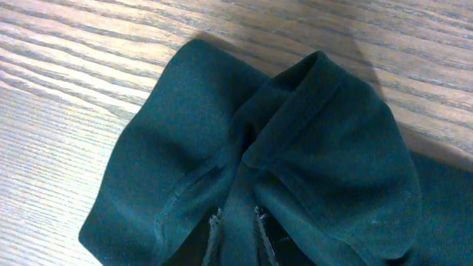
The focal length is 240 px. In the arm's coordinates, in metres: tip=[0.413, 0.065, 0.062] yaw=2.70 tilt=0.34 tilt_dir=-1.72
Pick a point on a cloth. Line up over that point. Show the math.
Cloth: pixel (242, 140)
Where the gripper would land: (244, 178)
Offset right in the image ≈ -0.002 m
Offset up in the image ≈ 0.022 m
Image right, in the arm's axes = (cos(yaw), sin(yaw)) = (cos(2.70), sin(2.70)) = (-0.904, 0.427)
Image up, in the arm's axes = (-sin(yaw), cos(yaw)) = (-0.427, -0.904)
Move = offset right · image right + offset up · image up = -0.002 · (-0.904, 0.427) + 0.022 · (-0.427, -0.904) = (-0.008, -0.021) m
Target = tip + move = (0.413, 0.065) + (-0.008, -0.021) = (0.405, 0.044) m
Distance to move = √((-0.008)² + (-0.021)²) = 0.022 m
Lined up to begin with (within 0.02 m)? 0.022 ≥ 0.02, so no
